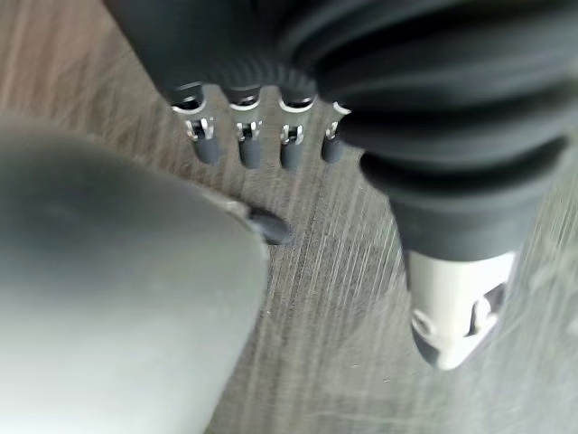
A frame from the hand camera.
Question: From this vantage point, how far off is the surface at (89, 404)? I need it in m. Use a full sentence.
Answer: Seen from the camera, the surface at (89, 404) lies at a depth of 0.110 m.

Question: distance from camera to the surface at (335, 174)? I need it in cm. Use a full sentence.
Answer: The surface at (335, 174) lies at roughly 61.8 cm from the camera.

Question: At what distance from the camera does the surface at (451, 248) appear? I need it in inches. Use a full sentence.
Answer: The distance between the lens and the surface at (451, 248) is 2.5 in.

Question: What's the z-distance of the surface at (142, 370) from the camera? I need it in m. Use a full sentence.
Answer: The range from the camera to the surface at (142, 370) is 0.129 m.

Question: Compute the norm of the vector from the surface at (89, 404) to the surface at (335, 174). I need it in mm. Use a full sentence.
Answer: The straight-line distance between the surface at (89, 404) and the surface at (335, 174) is 570 mm.

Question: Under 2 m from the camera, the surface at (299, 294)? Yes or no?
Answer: yes

